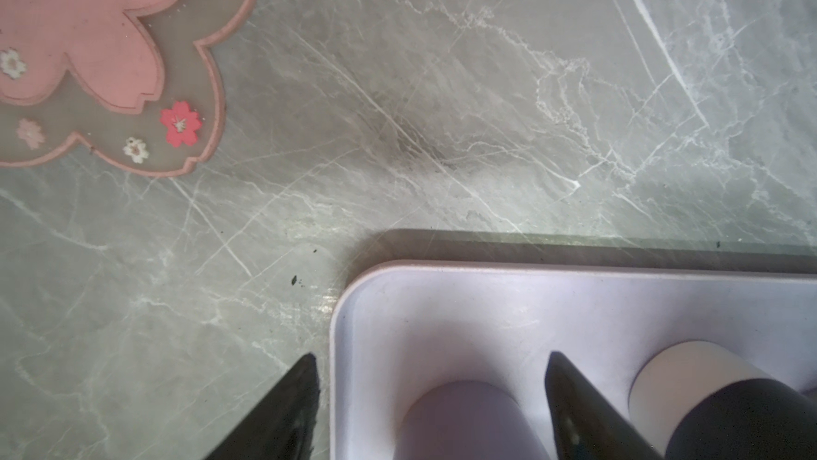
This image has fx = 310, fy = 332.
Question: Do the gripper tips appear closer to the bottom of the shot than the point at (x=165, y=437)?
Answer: no

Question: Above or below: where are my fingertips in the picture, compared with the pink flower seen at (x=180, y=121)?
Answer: below

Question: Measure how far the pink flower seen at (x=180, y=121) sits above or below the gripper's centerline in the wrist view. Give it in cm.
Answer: up 5.3 cm

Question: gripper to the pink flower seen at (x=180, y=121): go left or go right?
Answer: left

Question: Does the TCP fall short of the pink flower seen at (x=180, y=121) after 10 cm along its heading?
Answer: no

